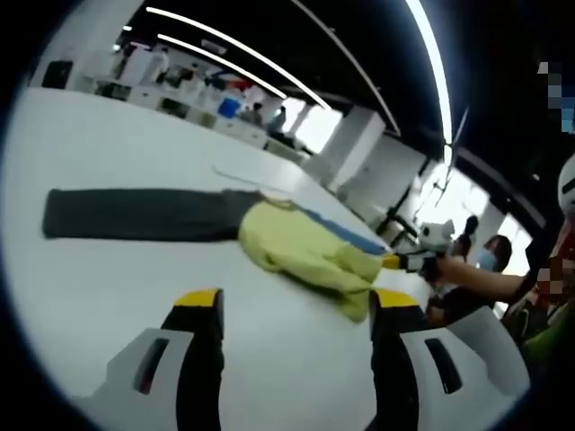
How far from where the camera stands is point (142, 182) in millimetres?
242

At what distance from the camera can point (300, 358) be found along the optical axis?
158 mm

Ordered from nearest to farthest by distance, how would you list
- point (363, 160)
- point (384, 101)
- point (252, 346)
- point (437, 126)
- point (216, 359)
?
point (216, 359), point (252, 346), point (437, 126), point (384, 101), point (363, 160)

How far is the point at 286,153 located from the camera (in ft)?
9.03

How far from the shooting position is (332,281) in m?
0.26

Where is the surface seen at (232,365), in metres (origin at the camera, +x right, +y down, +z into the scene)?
(-0.055, 0.134, 0.119)

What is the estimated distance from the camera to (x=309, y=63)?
346.6 centimetres

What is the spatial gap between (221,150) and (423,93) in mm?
3438

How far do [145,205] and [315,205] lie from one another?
1.913ft

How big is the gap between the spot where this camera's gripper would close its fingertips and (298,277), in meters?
0.17

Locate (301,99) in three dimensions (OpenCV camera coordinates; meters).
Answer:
(0.207, -3.703, 5.564)

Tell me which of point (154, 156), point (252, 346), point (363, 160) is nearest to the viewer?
point (252, 346)

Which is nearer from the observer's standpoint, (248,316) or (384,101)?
(248,316)

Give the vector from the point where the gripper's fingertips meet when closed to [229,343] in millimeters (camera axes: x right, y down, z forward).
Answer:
(-58, 72, 13)

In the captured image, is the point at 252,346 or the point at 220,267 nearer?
the point at 252,346

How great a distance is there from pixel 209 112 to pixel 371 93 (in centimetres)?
331.0

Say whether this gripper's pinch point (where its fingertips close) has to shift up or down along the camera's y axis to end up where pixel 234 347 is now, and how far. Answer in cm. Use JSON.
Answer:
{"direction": "down", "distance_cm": 7.6}

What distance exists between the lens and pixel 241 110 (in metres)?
4.41

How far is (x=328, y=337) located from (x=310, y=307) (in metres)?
0.05

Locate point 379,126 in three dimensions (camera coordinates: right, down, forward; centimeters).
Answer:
(211.7, -212.5, 411.9)

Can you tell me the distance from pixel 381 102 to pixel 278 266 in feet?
13.58

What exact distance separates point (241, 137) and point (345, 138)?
287.1 centimetres

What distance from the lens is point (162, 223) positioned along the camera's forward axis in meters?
0.21

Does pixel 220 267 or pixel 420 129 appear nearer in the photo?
pixel 220 267

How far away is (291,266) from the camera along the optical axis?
265mm

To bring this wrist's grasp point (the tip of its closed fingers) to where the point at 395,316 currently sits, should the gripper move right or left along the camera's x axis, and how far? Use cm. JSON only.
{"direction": "right", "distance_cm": 5.1}

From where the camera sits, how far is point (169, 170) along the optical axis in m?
0.33
